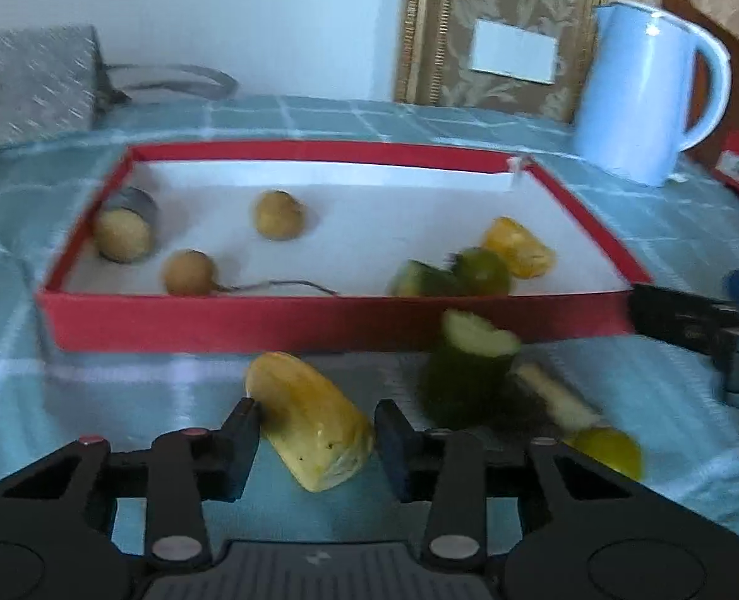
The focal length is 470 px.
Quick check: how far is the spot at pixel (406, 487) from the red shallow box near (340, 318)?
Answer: ~10.6 centimeters
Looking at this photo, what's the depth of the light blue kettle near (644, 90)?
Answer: ~48.4 centimeters
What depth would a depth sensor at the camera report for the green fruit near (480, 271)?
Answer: ~23.4 centimeters
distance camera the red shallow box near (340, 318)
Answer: ~19.5 centimeters
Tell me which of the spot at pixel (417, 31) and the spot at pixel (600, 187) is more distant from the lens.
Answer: the spot at pixel (417, 31)
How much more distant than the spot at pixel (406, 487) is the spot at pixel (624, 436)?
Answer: ~5.4 centimeters
